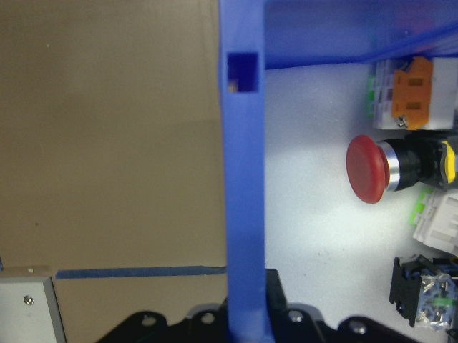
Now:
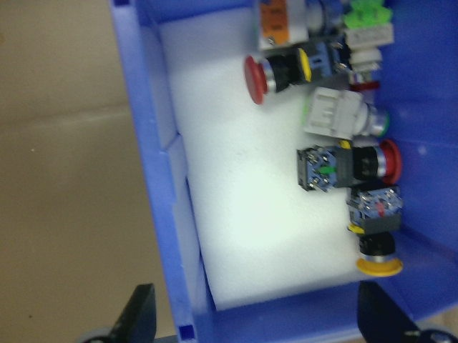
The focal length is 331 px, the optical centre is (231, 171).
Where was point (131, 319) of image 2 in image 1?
on the gripper
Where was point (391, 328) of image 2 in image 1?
on the gripper
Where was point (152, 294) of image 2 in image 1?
on the gripper
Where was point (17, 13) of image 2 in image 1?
out of view
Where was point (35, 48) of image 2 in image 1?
out of view
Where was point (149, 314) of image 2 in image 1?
on the gripper
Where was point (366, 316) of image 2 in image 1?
on the gripper
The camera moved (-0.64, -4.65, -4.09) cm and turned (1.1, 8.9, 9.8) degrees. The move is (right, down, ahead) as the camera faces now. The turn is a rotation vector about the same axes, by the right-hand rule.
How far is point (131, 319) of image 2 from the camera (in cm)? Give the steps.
Same point in image 1: it moves with the camera, so can't triangulate
Estimated depth ≈ 11.6 cm
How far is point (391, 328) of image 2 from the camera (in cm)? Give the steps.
Same point in image 1: it moves with the camera, so can't triangulate
Estimated depth ≈ 11.4 cm
